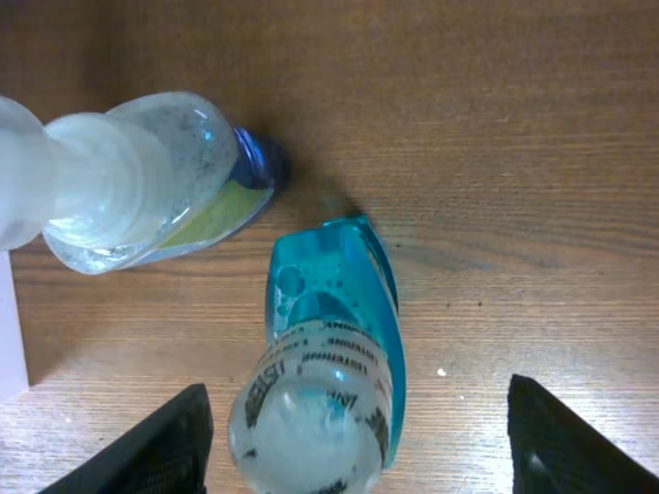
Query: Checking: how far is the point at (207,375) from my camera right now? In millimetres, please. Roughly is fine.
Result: About 272 millimetres
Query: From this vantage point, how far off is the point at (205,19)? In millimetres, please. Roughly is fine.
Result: About 250 millimetres
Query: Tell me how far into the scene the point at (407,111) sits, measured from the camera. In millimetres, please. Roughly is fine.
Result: About 242 millimetres
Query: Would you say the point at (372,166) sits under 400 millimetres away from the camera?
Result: Yes
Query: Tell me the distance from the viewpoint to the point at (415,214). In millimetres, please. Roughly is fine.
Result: About 247 millimetres
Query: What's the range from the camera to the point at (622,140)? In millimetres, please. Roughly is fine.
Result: About 231 millimetres
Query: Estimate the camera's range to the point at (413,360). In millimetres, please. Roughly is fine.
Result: About 256 millimetres
